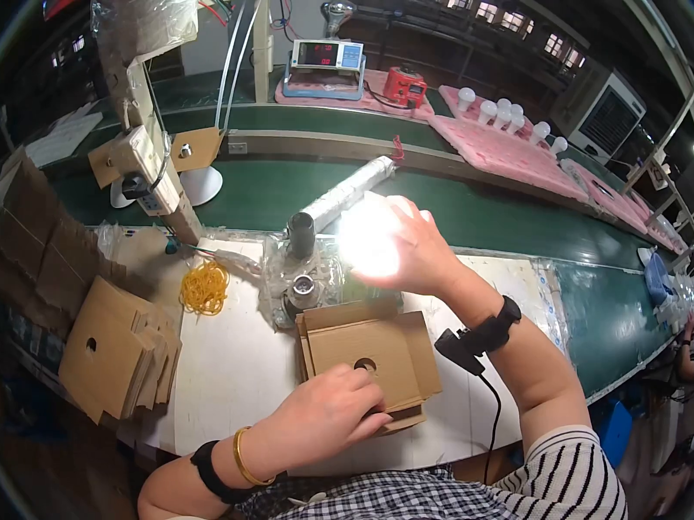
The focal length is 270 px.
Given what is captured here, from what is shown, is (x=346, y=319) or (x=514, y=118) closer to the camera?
(x=346, y=319)

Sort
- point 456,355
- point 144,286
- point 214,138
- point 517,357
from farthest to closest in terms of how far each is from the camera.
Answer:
point 214,138
point 144,286
point 456,355
point 517,357

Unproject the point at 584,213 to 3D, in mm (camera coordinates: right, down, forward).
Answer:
(893, -181, 696)

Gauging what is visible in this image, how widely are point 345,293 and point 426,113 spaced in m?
0.71

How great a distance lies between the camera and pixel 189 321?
0.38 metres

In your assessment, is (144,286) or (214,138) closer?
(144,286)

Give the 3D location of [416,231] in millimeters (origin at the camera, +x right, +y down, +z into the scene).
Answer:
(81, -34, 303)

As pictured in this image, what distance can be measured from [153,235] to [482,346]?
60.7cm

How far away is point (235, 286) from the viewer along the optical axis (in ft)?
1.40

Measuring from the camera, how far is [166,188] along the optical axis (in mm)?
284

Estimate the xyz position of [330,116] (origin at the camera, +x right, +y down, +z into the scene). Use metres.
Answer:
(-0.057, -0.459, 0.764)

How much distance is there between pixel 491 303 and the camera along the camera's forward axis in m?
0.26

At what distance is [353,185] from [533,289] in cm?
47.6

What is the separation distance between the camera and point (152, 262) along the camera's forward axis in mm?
424

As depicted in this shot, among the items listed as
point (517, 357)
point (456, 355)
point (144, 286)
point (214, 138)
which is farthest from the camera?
point (214, 138)

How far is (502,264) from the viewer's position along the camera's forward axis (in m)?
0.53

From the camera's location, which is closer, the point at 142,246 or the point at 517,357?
the point at 517,357

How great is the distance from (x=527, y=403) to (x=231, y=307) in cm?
45.1

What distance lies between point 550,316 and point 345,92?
86.8cm

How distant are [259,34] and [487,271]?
2.924 ft

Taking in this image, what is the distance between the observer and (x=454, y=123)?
0.70 meters

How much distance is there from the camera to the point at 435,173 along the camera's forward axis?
0.63 metres

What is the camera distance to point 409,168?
62.2 cm
